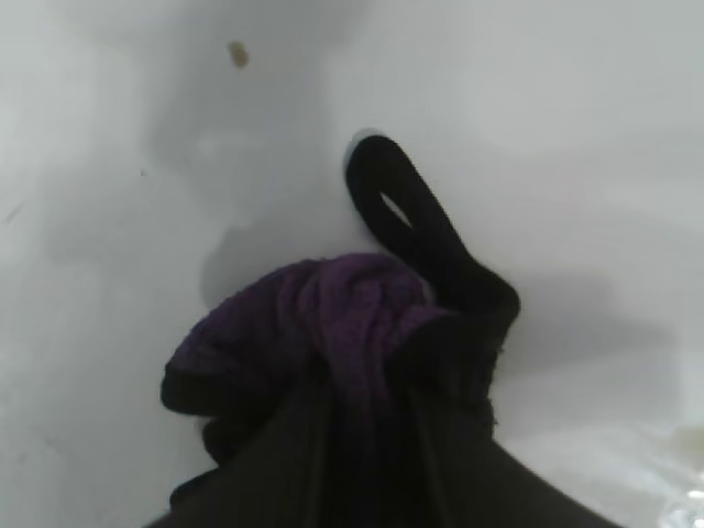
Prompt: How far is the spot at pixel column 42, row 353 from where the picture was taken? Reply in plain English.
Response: Depth: 158 mm.

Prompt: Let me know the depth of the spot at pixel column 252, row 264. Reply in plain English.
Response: Estimated at 149 mm.

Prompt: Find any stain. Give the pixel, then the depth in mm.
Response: column 237, row 53, 156 mm

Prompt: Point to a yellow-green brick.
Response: There isn't a yellow-green brick in this view.

